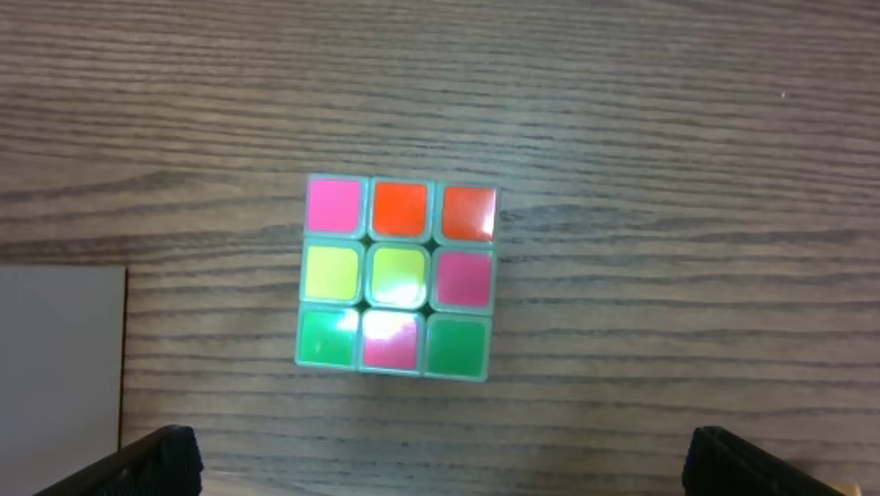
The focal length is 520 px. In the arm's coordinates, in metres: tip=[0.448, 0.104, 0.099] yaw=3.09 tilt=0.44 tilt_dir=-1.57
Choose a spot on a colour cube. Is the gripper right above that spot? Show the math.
Colour cube: pixel (401, 232)
Going straight down, the gripper lands at: (440, 360)
Gap right in the image: about -0.011 m
Gap up in the image: about 0.045 m
Image right, in the arm's axes = (cos(yaw), sin(yaw)) = (cos(3.09), sin(3.09)) = (-0.999, 0.052)
Image up, in the arm's axes = (-sin(yaw), cos(yaw)) = (-0.052, -0.999)
Move = gap right * image right + gap up * image up = -0.011 * (-0.999, 0.052) + 0.045 * (-0.052, -0.999) = (0.009, -0.046) m
New position = tip + move = (0.448, 0.104) + (0.009, -0.046) = (0.457, 0.058) m
Length of the move = sqrt(0.009^2 + (-0.046)^2) = 0.047 m
Lined up (within 0.02 m)? 0.047 >= 0.02, so no
